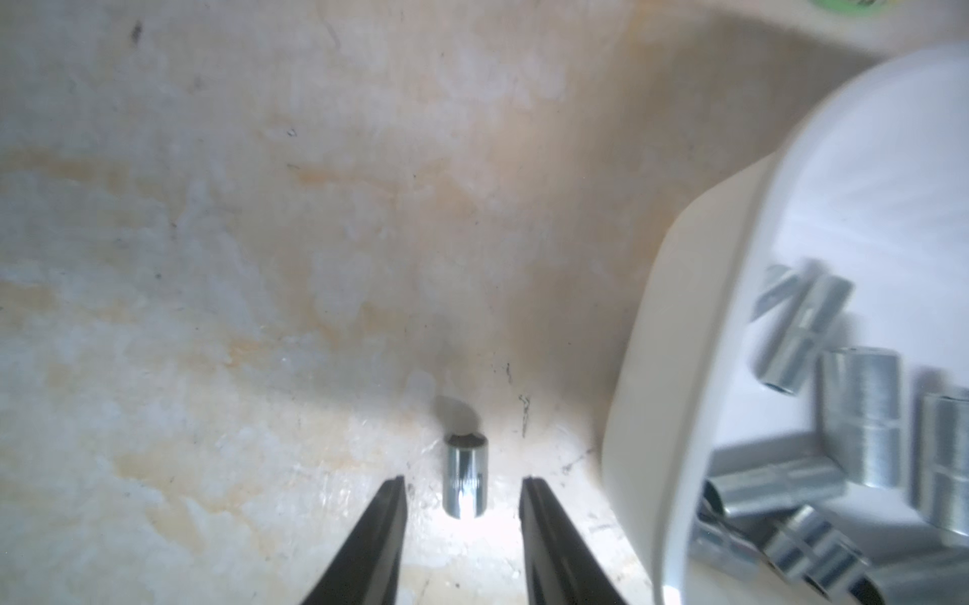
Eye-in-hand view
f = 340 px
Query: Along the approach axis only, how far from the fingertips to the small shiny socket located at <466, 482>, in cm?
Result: 2.2 cm
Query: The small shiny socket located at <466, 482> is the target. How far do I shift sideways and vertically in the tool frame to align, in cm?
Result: 0.2 cm to the left, then 2.4 cm down
